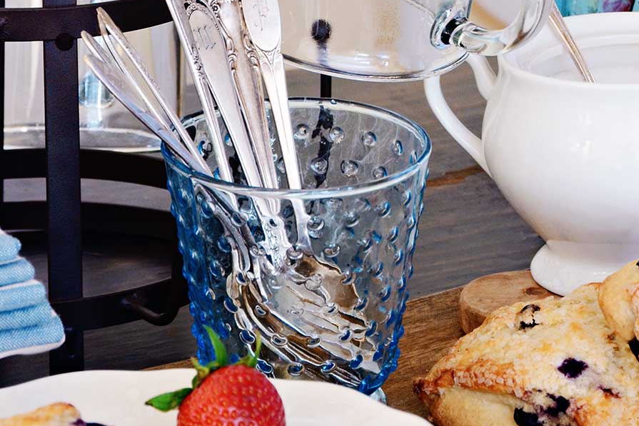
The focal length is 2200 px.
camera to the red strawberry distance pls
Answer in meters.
It's roughly 0.647m from the lens.
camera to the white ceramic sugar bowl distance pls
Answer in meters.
It's roughly 0.786m from the lens.
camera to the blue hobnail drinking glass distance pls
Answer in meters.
It's roughly 0.726m from the lens.
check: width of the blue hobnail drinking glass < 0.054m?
no
